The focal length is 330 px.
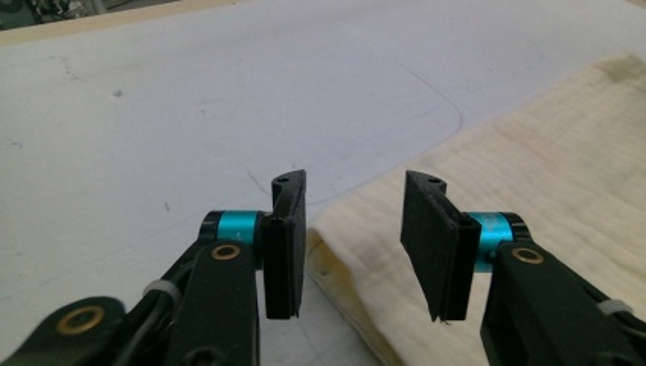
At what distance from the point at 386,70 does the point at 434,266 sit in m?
0.195

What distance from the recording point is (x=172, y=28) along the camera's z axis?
0.268m

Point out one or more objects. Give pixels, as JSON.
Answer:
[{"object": "cloth", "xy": [534, 166]}]

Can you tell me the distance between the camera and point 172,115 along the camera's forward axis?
200 millimetres

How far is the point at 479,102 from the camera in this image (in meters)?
0.229

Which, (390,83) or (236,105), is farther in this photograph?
(390,83)

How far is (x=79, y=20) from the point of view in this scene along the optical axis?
27.0 centimetres

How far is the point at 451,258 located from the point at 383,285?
0.059 meters

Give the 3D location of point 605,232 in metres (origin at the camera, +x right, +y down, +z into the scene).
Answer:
(0.142, 0.025, 0.165)

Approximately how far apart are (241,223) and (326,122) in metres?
0.135

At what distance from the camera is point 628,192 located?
0.601 ft

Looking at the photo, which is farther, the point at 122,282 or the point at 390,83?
the point at 390,83

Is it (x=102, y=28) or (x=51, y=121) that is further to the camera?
(x=102, y=28)

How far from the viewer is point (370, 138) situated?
0.651 ft

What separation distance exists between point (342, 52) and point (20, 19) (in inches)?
57.71

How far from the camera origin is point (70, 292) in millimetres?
130

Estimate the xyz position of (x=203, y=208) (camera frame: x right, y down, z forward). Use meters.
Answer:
(-0.058, 0.012, 0.159)

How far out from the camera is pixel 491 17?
0.321 metres
